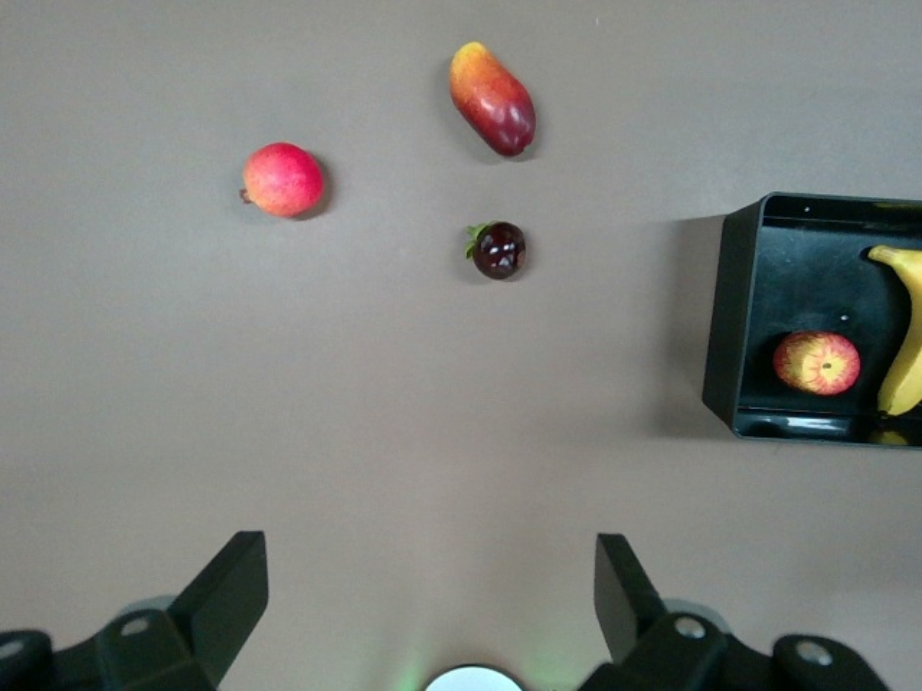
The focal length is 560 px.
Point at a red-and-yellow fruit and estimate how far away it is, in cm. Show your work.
Position in the image: (491, 100)
Endpoints: (454, 59), (530, 142)
Size in the image = sqrt((530 - 454)^2 + (142 - 59)^2) = 113 px
True size ≈ 11.4 cm
Depth = focal length * true size / size in the image = 560 * 11.4 / 113 = 56.5 cm
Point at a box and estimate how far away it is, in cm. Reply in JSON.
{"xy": [795, 269], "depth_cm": 62.7}
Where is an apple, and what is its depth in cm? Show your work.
Position in the image: (817, 363)
Endpoints: (811, 391), (823, 331)
Size in the image = sqrt((823 - 811)^2 + (391 - 331)^2) = 61 px
True size ≈ 6.5 cm
Depth = focal length * true size / size in the image = 560 * 6.5 / 61 = 59.7 cm
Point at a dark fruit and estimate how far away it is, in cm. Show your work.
Position in the image: (497, 244)
Endpoints: (467, 250), (525, 250)
Size in the image = 525 - 467 = 58 px
True size ≈ 6.2 cm
Depth = focal length * true size / size in the image = 560 * 6.2 / 58 = 59.9 cm
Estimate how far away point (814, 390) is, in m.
0.58
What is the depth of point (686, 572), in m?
0.69
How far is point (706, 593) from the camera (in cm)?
69.0
